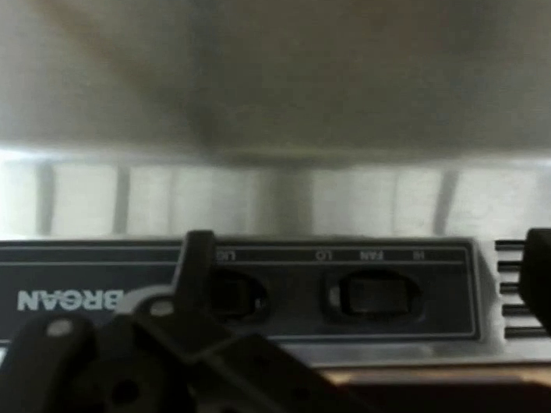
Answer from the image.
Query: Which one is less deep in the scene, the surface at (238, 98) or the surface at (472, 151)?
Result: The surface at (238, 98)
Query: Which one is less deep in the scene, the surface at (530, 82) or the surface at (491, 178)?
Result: The surface at (530, 82)
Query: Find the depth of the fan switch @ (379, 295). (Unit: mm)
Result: Approximately 168 mm
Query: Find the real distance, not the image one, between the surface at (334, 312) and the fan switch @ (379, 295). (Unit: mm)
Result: Approximately 14 mm
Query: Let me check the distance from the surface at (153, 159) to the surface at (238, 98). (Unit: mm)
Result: Approximately 36 mm
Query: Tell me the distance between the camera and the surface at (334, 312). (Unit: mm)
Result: Approximately 169 mm
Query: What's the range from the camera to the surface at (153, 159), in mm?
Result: Approximately 172 mm
